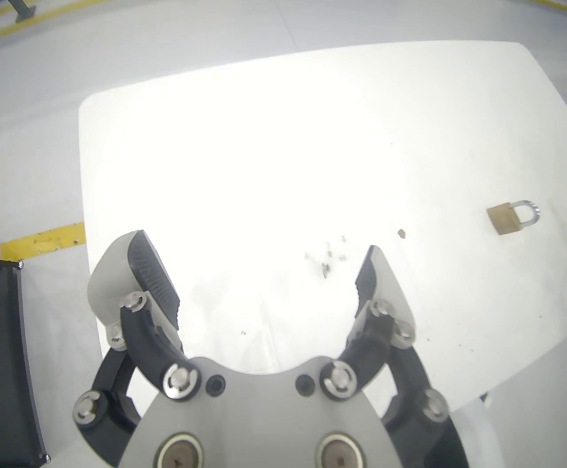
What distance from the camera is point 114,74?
0.839m

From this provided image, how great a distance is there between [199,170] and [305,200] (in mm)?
152

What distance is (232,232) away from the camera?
0.275 m

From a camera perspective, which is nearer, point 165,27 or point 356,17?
point 165,27

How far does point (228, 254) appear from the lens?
270mm

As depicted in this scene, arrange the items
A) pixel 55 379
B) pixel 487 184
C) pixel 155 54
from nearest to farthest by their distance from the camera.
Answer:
1. pixel 487 184
2. pixel 55 379
3. pixel 155 54

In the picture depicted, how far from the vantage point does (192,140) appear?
29.7 cm

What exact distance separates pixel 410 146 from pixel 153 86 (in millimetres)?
414

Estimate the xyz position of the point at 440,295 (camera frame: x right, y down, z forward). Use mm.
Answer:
(238, 82, 282)

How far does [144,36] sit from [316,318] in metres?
1.365

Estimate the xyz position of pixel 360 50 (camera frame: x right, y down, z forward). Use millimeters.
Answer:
(169, -341, 368)

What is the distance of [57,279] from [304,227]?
0.637m

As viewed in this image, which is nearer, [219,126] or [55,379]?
[219,126]

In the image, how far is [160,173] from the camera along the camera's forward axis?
11.16 inches

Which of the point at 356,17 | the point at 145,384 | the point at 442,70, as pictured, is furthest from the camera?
the point at 356,17

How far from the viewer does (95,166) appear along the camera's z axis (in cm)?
28.1

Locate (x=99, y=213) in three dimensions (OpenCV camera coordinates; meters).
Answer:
(-0.221, -0.030, 0.269)

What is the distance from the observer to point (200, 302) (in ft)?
0.841

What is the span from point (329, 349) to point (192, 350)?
6.47 inches

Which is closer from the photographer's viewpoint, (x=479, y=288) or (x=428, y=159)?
(x=479, y=288)

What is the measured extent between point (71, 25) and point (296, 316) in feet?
5.326

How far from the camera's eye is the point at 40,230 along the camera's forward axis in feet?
1.843

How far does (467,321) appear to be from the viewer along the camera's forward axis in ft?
0.906
